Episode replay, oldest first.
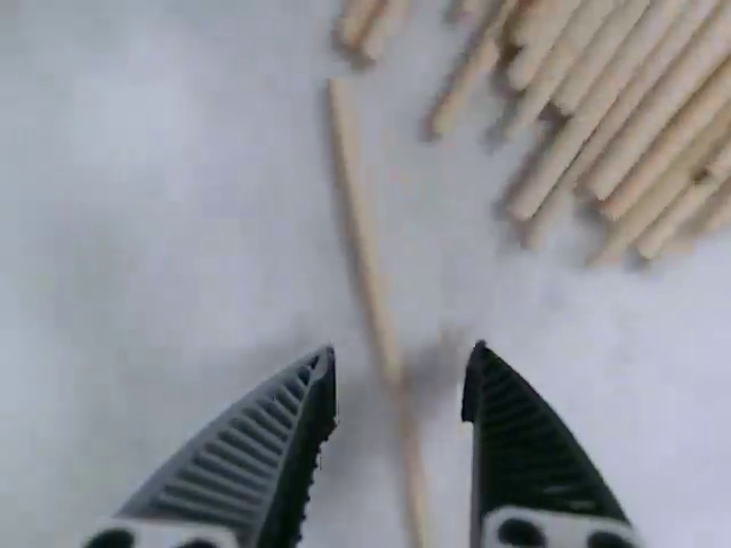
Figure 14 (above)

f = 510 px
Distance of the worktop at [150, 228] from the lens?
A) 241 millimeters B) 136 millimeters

B

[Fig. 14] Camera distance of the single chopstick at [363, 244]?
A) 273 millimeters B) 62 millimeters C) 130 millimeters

C

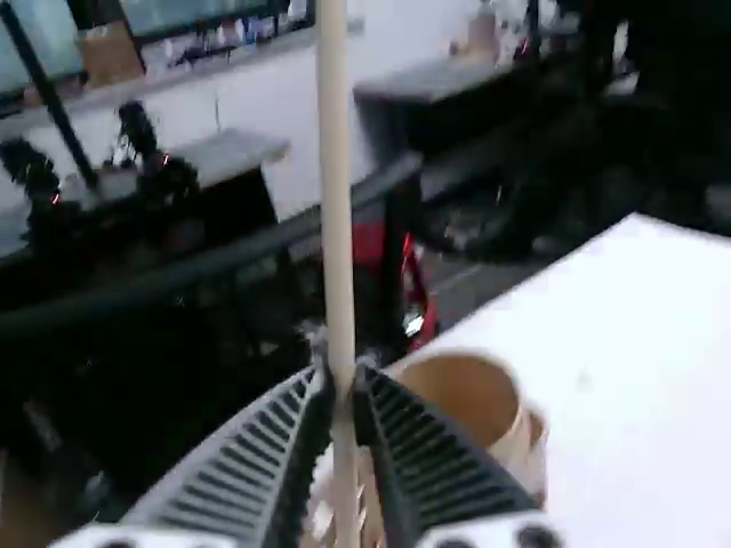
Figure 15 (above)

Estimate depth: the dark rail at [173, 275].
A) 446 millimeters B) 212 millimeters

A

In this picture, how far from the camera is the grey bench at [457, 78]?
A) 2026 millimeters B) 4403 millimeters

A

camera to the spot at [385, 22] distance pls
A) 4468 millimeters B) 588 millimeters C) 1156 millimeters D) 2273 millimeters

D

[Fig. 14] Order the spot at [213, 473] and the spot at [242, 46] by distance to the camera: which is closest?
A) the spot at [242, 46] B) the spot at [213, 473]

B

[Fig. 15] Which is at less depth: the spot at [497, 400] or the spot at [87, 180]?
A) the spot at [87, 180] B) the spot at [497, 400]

B

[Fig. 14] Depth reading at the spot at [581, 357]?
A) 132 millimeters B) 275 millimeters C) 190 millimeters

A

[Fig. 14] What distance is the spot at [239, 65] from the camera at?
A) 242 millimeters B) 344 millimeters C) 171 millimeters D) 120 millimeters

D

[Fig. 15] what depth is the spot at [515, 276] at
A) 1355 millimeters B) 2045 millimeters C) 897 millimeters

B

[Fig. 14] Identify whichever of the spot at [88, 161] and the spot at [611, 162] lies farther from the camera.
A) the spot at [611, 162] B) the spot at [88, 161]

B

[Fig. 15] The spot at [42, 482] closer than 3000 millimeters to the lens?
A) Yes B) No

A

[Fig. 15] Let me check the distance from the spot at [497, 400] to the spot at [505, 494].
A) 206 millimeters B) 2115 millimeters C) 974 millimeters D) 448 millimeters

A

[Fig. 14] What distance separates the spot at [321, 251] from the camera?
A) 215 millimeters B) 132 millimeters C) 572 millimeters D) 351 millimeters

B

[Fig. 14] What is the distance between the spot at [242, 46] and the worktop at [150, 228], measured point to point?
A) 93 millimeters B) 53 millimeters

B

